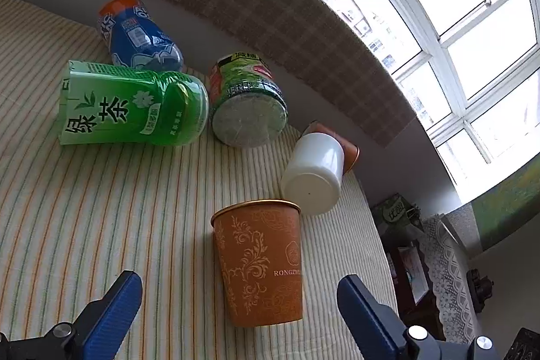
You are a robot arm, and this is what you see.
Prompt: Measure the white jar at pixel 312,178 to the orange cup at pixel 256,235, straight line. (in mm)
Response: 137 mm

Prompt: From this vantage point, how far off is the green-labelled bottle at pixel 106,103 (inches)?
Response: 6.3 in

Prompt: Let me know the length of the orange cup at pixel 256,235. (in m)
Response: 0.086 m

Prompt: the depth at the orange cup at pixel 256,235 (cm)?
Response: 18.3 cm

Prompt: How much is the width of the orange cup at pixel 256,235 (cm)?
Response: 5.9 cm

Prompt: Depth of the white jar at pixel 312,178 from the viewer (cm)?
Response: 28.9 cm

